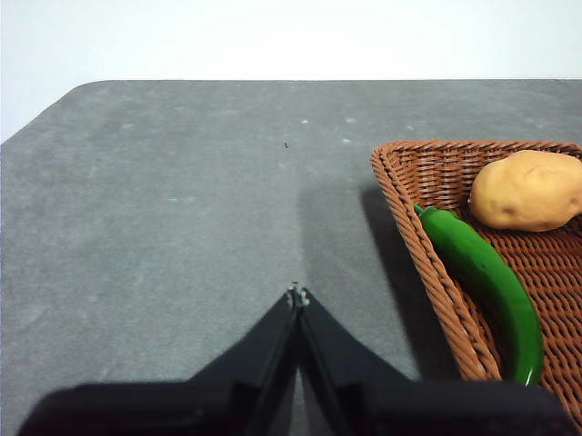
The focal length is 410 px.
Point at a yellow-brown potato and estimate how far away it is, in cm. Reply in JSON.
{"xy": [530, 190], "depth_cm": 30.3}
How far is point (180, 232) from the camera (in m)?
0.351
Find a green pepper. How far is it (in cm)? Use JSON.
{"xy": [484, 274], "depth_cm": 26.1}
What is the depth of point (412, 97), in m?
0.655
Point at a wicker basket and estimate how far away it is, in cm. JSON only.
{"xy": [433, 172], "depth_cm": 36.9}
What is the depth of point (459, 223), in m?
0.295
